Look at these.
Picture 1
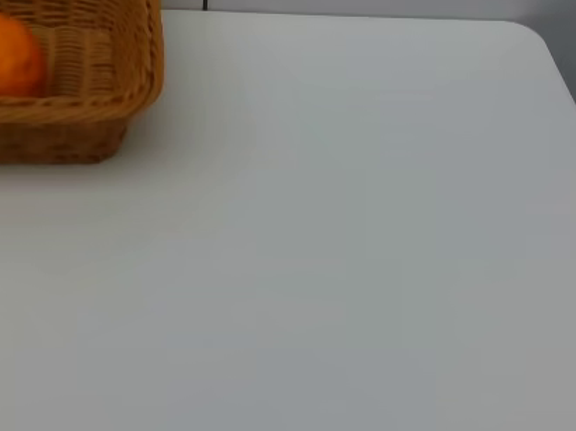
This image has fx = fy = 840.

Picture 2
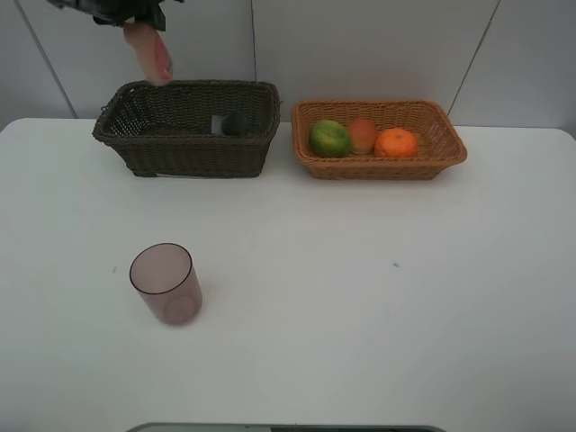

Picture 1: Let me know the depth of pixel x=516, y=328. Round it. 48 cm.
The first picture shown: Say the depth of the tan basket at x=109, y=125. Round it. 49 cm.
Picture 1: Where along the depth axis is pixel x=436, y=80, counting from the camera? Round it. 64 cm.
